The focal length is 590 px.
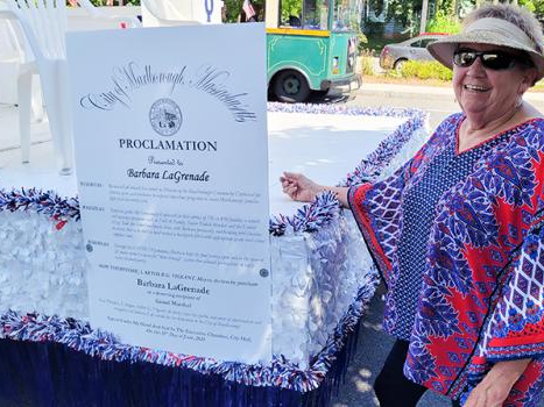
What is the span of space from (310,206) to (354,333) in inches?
25.0

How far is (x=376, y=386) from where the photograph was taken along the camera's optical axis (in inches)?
76.4

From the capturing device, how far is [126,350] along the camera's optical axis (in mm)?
2017

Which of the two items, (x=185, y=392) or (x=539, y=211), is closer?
(x=539, y=211)

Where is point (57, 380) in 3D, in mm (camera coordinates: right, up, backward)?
(-843, -699, -2344)

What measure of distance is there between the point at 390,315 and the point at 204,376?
2.15ft

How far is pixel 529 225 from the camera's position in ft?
4.60

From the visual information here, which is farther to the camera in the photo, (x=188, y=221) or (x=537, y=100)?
(x=537, y=100)

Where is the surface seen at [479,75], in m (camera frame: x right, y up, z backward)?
(0.55, 0.34, -1.55)

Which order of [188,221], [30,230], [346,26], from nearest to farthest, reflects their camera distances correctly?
[188,221]
[30,230]
[346,26]

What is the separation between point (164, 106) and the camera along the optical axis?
1710mm

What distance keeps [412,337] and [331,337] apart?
40 centimetres

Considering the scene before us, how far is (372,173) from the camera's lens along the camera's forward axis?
235 cm

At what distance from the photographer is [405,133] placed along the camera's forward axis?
3424 mm

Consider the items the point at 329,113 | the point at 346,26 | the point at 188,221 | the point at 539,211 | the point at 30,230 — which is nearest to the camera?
the point at 539,211

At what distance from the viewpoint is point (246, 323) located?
1845 millimetres

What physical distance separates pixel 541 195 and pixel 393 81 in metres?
13.5

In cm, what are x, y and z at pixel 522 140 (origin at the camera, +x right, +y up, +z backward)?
(61, 16, -144)

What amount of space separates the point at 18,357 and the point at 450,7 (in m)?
28.1

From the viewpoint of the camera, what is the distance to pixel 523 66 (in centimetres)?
154

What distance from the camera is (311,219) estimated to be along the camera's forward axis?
1.84 metres

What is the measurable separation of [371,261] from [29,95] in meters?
1.80

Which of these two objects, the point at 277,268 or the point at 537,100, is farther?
the point at 537,100
